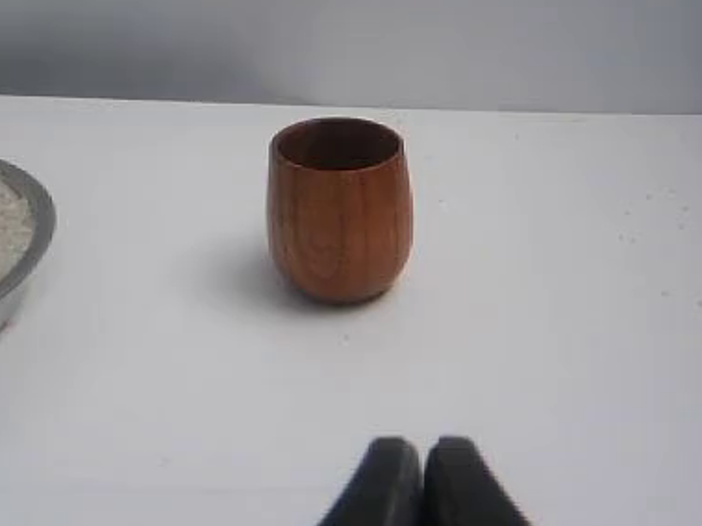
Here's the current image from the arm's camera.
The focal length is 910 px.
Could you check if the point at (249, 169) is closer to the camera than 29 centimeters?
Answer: no
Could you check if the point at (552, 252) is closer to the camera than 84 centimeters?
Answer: yes
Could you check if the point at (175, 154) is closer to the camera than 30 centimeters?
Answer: no
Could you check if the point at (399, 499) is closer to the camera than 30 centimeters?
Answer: yes
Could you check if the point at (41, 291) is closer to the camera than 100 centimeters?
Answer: yes
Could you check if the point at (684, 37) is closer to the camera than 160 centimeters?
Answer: yes
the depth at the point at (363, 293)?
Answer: That's 45.8 centimeters.
